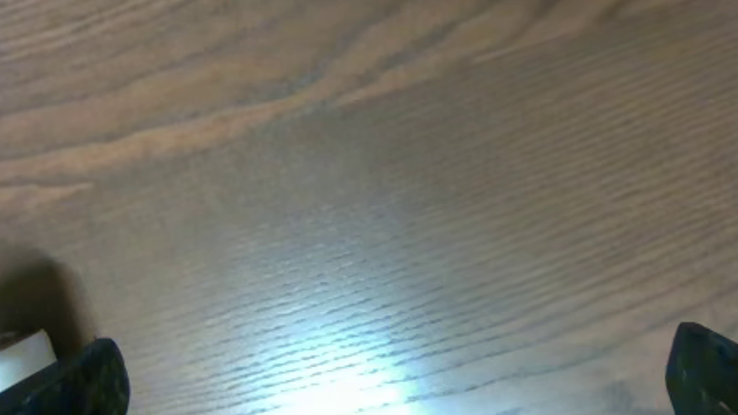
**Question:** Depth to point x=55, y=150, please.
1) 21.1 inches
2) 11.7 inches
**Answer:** 2

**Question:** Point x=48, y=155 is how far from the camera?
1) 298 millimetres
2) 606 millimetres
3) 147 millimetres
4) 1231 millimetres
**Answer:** 1

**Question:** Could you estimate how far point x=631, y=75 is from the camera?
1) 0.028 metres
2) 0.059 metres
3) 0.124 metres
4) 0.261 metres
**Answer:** 4

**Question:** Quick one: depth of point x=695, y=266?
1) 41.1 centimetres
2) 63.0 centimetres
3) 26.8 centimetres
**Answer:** 3

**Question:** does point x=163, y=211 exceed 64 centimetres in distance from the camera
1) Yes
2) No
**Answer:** 2

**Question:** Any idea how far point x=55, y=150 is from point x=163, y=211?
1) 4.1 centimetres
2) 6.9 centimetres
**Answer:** 2

